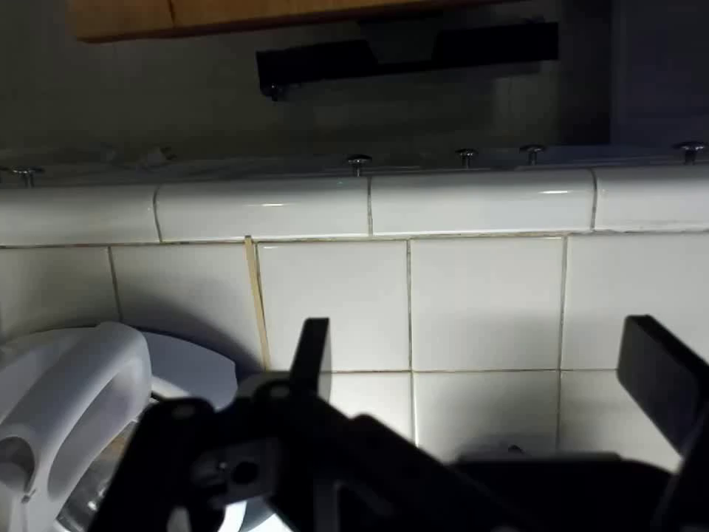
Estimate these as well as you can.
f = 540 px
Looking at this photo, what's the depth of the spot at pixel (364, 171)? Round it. Roughly 40cm.
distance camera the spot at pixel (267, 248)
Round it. 40cm from the camera.
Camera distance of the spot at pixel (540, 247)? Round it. I'd say 38cm.
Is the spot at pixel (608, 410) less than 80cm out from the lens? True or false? True.
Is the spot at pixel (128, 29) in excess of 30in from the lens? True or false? False.
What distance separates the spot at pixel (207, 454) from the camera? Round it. 10cm from the camera.
